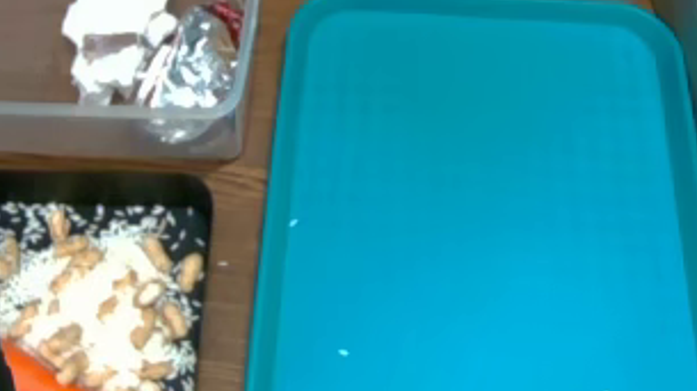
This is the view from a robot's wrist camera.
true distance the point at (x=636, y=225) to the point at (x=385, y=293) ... 18 cm
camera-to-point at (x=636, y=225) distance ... 52 cm
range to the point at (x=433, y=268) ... 51 cm
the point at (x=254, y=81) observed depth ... 56 cm
